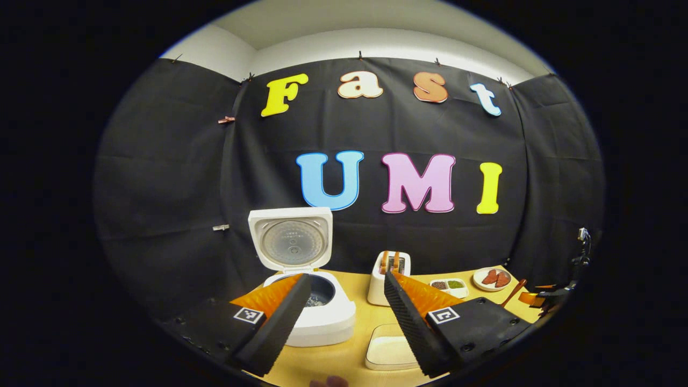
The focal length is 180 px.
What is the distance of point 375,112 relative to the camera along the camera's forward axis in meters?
0.744

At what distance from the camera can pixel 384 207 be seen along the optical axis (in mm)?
771

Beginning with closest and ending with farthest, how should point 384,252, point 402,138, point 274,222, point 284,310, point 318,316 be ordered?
point 284,310 < point 318,316 < point 274,222 < point 384,252 < point 402,138

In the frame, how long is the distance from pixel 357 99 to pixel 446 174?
0.616m

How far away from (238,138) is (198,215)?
569 millimetres

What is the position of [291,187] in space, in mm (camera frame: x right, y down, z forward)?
(-277, -57, 852)

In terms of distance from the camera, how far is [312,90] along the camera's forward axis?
0.775 metres

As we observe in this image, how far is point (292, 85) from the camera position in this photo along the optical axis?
31.05 inches

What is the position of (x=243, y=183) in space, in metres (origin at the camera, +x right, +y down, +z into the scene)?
(-0.591, -0.093, 0.878)

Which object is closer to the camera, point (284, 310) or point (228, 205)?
point (284, 310)

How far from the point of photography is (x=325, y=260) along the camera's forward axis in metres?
0.549

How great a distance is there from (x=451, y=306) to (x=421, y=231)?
747 millimetres

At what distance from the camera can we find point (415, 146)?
27.99 inches

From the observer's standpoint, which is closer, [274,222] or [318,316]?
[318,316]

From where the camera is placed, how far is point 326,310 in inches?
12.50

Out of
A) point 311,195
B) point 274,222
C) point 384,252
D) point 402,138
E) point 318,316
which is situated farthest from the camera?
point 311,195

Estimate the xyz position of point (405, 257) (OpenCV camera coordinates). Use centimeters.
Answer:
(22.9, 25.8, 58.6)

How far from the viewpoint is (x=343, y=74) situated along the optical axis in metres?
0.742

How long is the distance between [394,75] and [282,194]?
966 mm

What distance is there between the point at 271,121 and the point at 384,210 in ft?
2.709

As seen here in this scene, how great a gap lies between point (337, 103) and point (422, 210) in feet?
2.420

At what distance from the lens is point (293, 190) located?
33.55 inches

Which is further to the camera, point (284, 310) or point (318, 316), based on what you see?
point (318, 316)
